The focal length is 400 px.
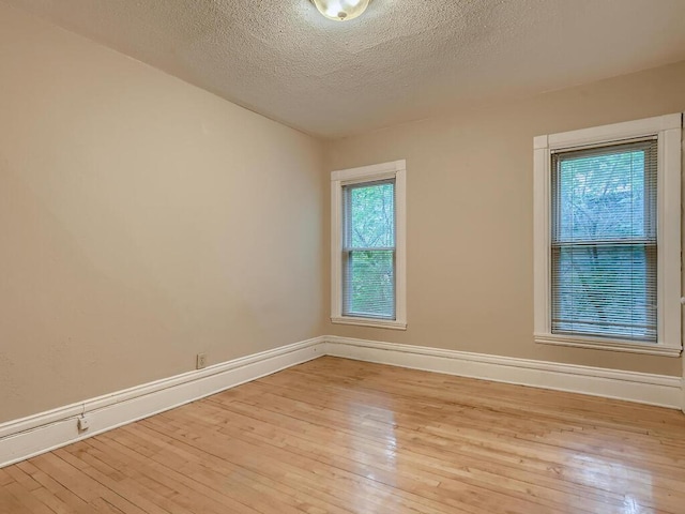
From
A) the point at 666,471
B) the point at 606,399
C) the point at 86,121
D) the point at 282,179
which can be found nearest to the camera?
the point at 666,471

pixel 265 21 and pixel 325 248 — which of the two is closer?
pixel 265 21

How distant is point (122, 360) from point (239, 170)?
186cm

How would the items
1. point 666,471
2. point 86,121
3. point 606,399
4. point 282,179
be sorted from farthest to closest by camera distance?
point 282,179
point 606,399
point 86,121
point 666,471

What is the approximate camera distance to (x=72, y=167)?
2.48 meters

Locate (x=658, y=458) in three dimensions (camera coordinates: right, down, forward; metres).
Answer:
(1.75, 1.11, 2.19)

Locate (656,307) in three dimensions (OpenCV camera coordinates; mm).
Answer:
(2394, 387, 3021)

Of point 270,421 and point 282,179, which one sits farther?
point 282,179

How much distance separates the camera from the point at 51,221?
2.38 meters

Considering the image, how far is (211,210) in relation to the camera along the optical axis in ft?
11.1

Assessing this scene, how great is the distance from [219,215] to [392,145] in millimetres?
1990

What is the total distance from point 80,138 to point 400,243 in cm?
291

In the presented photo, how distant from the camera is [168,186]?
305 centimetres

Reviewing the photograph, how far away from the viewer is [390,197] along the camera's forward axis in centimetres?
436

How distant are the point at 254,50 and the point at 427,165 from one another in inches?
80.8

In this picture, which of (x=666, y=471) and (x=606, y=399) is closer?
(x=666, y=471)

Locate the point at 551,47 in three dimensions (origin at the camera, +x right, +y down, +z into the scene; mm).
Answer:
(1422, -1422, 2693)

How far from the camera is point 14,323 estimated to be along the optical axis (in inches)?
88.0

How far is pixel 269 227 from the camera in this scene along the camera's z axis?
13.1 ft

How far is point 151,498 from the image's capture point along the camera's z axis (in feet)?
6.07

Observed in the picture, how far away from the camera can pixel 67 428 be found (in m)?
2.42

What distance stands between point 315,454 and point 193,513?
73 cm

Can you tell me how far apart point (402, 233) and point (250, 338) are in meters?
1.87
